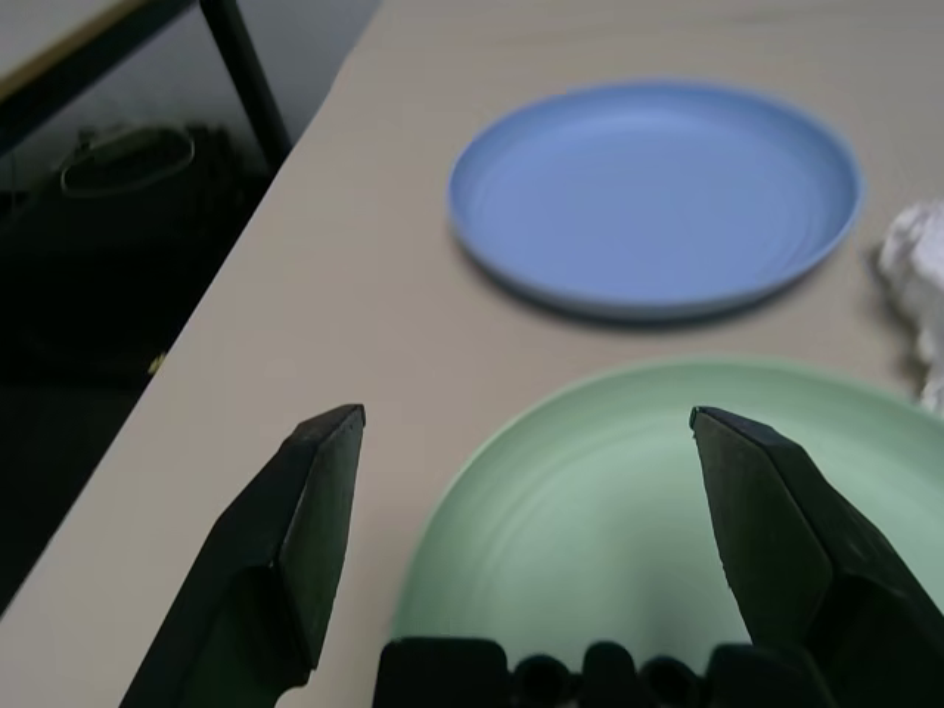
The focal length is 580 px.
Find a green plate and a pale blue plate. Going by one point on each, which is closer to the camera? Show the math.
Green plate: pixel (568, 539), depth ≈ 19.1 cm
Pale blue plate: pixel (654, 199), depth ≈ 30.1 cm
Comparison: 19.1 < 30.1
Closer to the camera: green plate
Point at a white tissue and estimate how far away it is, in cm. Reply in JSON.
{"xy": [912, 250], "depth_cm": 21.5}
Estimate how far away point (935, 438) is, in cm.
19.5
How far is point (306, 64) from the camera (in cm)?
149.7
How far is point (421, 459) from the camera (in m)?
0.220
